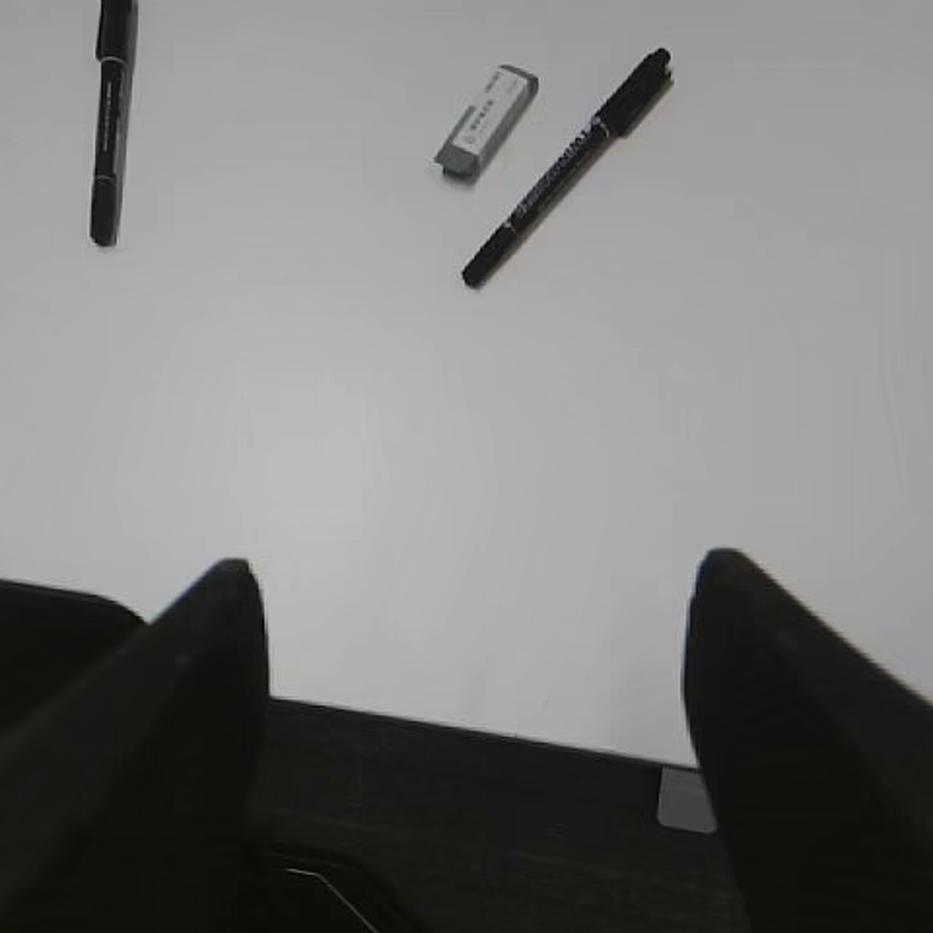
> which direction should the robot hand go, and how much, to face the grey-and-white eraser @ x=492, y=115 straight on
Right: 1.1 cm and up: 2.9 cm
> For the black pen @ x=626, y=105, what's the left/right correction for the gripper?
Right: 6.6 cm
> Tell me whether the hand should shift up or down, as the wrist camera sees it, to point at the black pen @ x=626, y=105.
Up
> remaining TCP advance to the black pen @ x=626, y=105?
31.3 cm
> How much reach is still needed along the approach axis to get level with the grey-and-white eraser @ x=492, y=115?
31.2 cm
